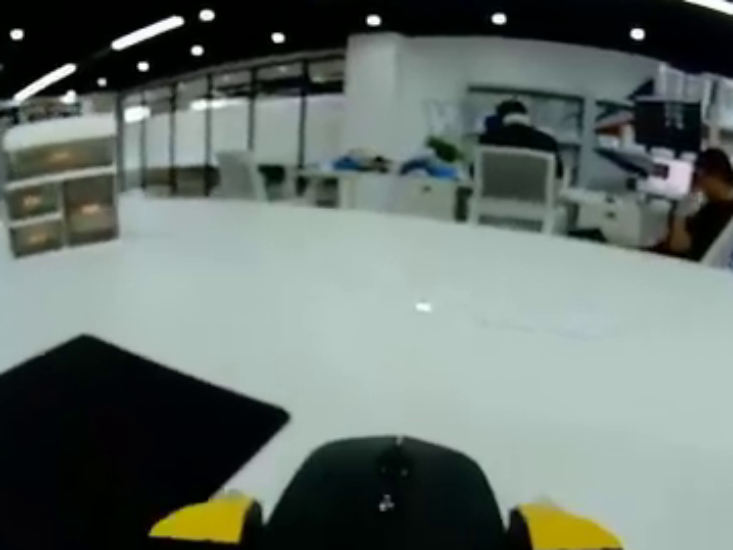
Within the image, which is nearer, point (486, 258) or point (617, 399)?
point (617, 399)

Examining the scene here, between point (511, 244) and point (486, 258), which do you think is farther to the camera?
point (511, 244)

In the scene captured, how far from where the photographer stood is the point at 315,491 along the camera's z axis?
9.4 cm

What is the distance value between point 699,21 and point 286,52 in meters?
5.16

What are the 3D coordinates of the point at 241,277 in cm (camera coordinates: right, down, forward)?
(-16.0, 0.1, 54.1)

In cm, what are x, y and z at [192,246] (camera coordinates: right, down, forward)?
(-29.7, -5.2, 69.9)

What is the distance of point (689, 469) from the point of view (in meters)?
0.20

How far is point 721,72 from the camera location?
3283 mm

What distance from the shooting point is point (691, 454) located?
0.21m

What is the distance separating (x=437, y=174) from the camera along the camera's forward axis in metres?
2.90

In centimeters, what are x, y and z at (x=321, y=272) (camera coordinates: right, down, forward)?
(-5.9, -0.3, 57.0)

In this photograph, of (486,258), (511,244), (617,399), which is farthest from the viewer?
(511,244)

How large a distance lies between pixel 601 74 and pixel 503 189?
331.6 centimetres

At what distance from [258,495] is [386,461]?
12.6cm

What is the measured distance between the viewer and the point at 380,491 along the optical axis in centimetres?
9.3

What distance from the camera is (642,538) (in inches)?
6.06

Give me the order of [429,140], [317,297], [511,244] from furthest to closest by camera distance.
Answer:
[429,140]
[511,244]
[317,297]

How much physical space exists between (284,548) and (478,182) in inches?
92.01

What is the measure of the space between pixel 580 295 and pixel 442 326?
23.8cm

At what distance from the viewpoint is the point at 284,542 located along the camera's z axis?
0.08 m

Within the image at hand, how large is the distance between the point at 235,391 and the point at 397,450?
0.21m

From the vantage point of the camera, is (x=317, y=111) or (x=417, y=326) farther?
(x=317, y=111)

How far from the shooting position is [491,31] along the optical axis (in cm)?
444.6
